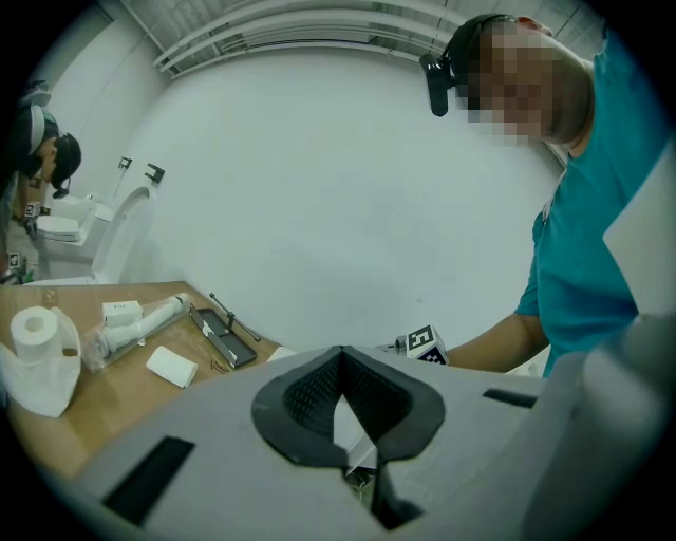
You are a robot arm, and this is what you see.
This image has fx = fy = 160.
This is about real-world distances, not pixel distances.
[request] Estimate the distance that separates the spot at pixel (x=364, y=216) and the spot at pixel (x=279, y=327).
[reply] Approx. 0.539m
[request] How far from the camera would you say the spot at pixel (x=352, y=304) is?
[reply] Approx. 0.570m
[request] From the camera, how far is the spot at pixel (x=405, y=181)?
[reply] Approx. 0.580m
[request] Tell me how far into the scene the spot at pixel (x=279, y=327) sits, measured from the camera.
[reply] Approx. 0.575m
[request] How much is the distance from the spot at pixel (x=344, y=237) to the spot at pixel (x=352, y=304)?
[reply] Approx. 0.250m
